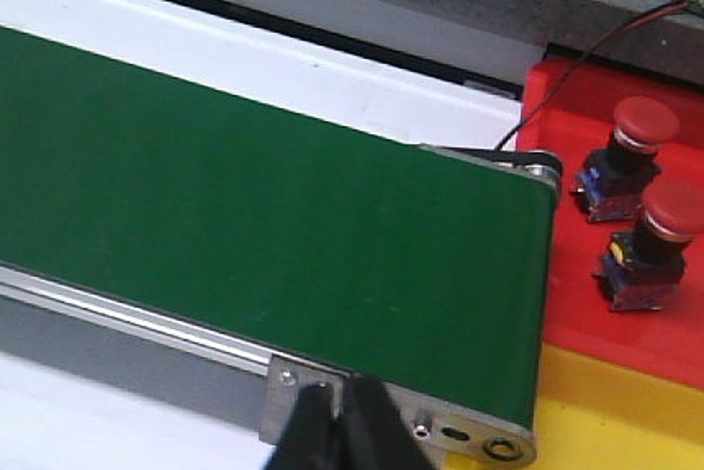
Question for the scene: gripper goes 100 mm ahead in its facing direction — is the green conveyor belt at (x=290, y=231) still beyond it? yep
Does reaching the green conveyor belt mean moving the hand left or right? left
Lateral shift needed to align the end effector with the red button at (x=678, y=207)? 171 mm to the right
Along the gripper's pointing direction, would the red button at (x=678, y=207) lie beyond a 100 mm advance? yep
